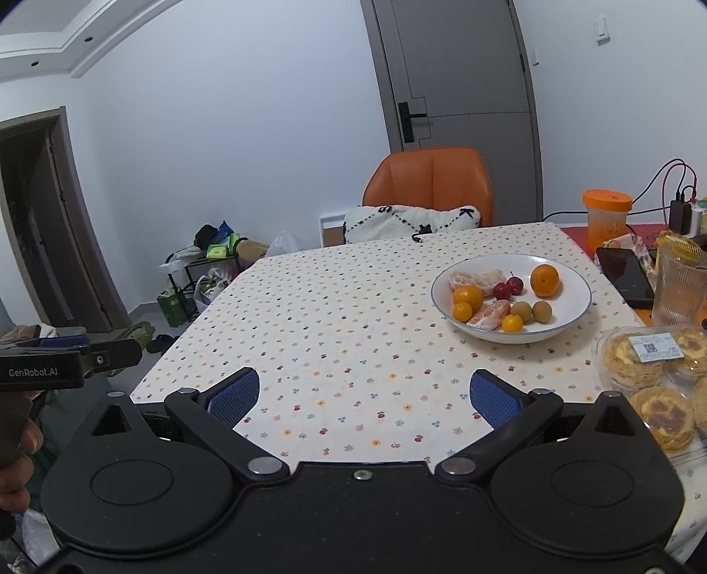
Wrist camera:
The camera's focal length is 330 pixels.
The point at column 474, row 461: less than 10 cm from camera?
yep

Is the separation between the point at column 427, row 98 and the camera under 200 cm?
yep

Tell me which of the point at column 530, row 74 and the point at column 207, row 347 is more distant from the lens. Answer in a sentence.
Of the point at column 530, row 74 and the point at column 207, row 347, the more distant from the viewpoint is the point at column 530, row 74.

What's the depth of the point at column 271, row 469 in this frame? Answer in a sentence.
In camera coordinates, the point at column 271, row 469 has a depth of 5.5 cm.

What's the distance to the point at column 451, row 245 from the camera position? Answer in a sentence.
The z-distance from the camera to the point at column 451, row 245 is 64.6 cm.

